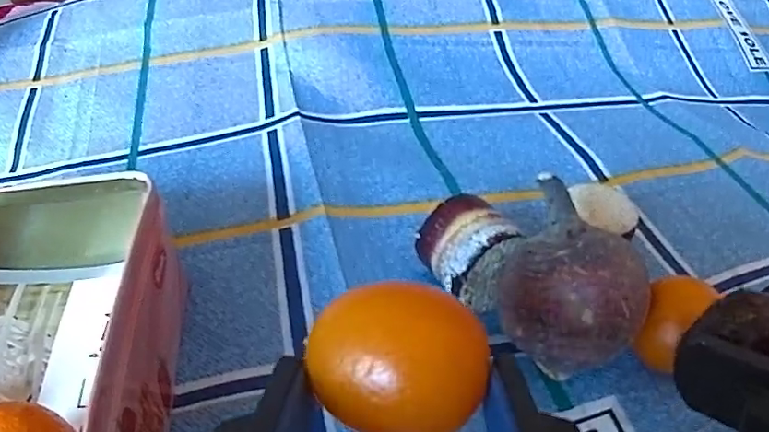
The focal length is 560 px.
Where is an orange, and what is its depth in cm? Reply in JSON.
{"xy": [394, 354], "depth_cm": 10.6}
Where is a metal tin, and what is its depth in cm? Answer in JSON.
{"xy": [91, 220], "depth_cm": 19.2}
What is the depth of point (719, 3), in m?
0.405
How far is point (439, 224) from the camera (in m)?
0.198
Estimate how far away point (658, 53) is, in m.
0.372
